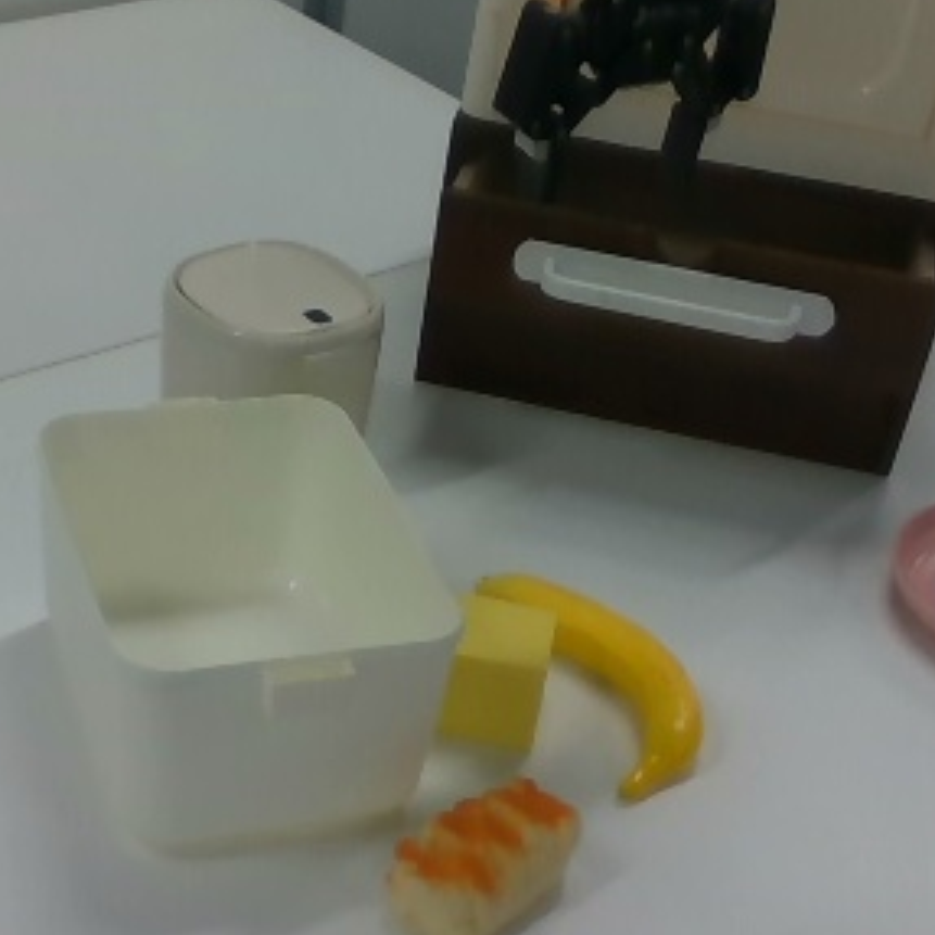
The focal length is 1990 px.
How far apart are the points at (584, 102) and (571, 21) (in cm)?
4.8
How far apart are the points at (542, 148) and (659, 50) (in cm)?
7.4
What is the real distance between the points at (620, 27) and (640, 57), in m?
0.018
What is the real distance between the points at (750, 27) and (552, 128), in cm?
12.1
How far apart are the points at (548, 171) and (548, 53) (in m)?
0.070
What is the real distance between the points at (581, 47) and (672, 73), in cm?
5.1
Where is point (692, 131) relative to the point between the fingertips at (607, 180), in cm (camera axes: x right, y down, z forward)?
4.4, -2.5, 0.0
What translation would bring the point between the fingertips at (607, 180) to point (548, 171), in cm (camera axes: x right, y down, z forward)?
-3.6, 0.1, -4.0
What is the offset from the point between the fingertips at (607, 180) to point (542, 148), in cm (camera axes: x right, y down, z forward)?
-4.0, -0.9, -4.8
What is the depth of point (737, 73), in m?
1.021
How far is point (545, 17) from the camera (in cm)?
94.4
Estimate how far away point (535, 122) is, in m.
0.965
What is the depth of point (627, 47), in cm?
96.5
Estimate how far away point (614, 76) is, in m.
0.967
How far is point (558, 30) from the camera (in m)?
0.938
